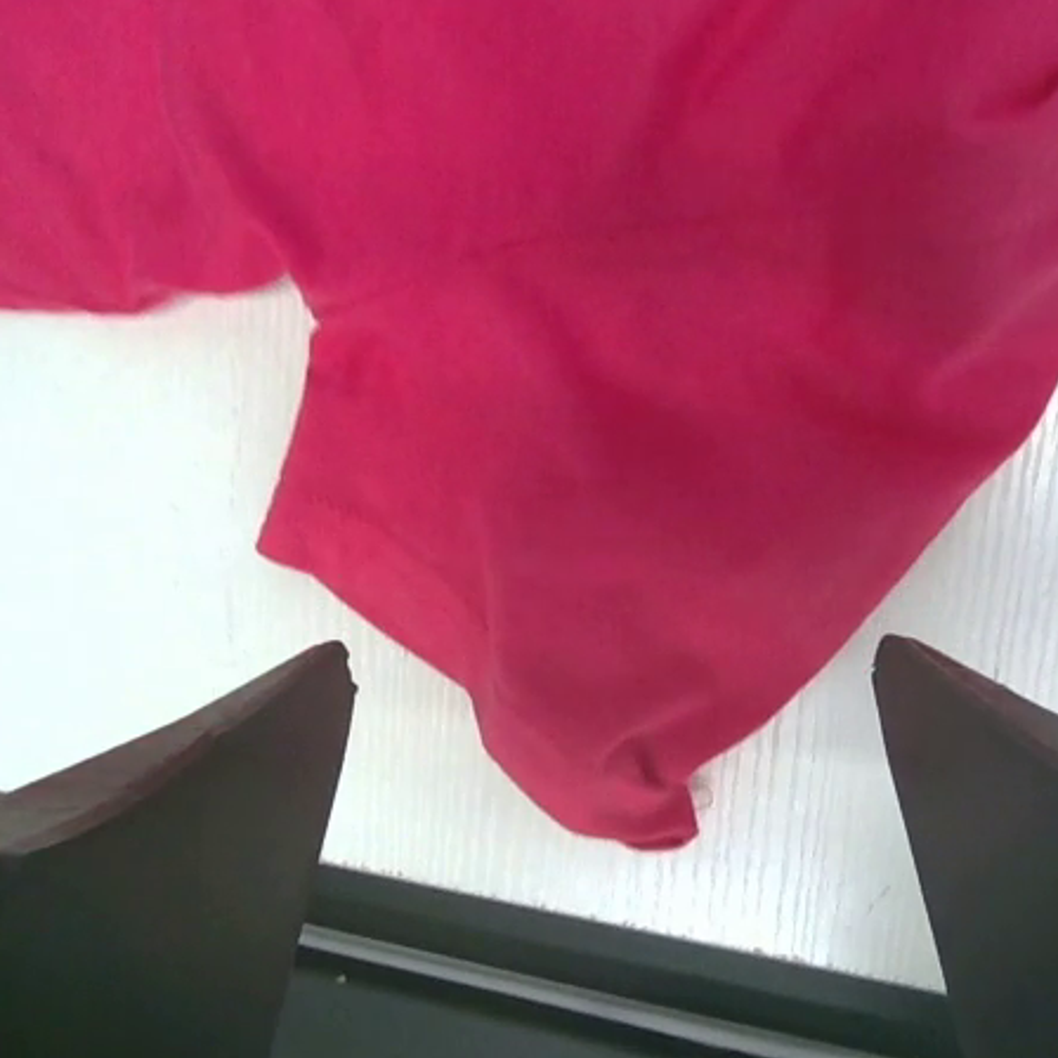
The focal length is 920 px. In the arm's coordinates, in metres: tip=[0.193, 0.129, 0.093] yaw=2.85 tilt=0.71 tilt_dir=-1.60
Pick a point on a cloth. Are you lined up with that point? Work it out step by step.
Cloth: pixel (702, 270)
Spot straight below the gripper: (678, 567)
Gap right in the image ≈ 0.004 m
Gap up in the image ≈ 0.067 m
Image right, in the arm's axes = (cos(yaw), sin(yaw)) = (cos(2.85), sin(2.85)) = (-0.958, 0.287)
Image up, in the arm's axes = (-sin(yaw), cos(yaw)) = (-0.287, -0.958)
Move = gap right * image right + gap up * image up = 0.004 * (-0.958, 0.287) + 0.067 * (-0.287, -0.958) = (-0.023, -0.063) m
Goal = tip + move = (0.193, 0.129) + (-0.023, -0.063) = (0.170, 0.066) m
Length of the move = sqrt((-0.023)^2 + (-0.063)^2) = 0.067 m
Lined up (within 0.02 m)? 0.067 >= 0.02, so no
